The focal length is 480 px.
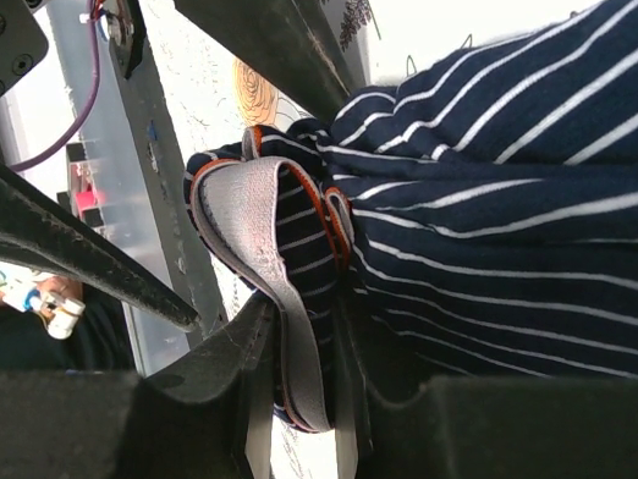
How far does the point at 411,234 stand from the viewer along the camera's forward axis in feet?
0.307

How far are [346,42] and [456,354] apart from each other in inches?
3.34

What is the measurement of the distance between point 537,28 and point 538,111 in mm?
23

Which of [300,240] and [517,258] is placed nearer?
[517,258]

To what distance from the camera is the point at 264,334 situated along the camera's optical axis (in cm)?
9.9

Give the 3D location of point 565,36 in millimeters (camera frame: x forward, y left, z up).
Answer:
(68, -35, 29)

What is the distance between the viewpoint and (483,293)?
8.5 cm

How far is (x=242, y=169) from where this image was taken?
11.1 centimetres

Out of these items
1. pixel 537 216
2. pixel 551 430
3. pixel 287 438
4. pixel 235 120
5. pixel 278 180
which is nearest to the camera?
pixel 551 430

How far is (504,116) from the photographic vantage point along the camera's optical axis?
75 millimetres

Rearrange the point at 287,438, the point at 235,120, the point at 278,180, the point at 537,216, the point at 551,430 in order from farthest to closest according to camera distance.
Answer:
the point at 287,438, the point at 235,120, the point at 278,180, the point at 537,216, the point at 551,430

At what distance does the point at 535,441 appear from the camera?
0.032 metres

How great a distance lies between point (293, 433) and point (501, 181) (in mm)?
188

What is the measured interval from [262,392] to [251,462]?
0.046 ft

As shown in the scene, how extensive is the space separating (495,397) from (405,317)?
72mm

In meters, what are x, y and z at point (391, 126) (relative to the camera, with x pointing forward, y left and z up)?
(0.099, -0.015, 0.023)

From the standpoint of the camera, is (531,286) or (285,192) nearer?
(531,286)

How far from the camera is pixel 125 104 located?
1.284ft

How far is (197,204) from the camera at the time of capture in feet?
0.372

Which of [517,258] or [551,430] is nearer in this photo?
[551,430]

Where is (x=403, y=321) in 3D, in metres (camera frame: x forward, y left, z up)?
(0.106, -0.019, -0.018)

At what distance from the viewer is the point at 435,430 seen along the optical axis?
34mm

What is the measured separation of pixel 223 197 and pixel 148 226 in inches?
13.28
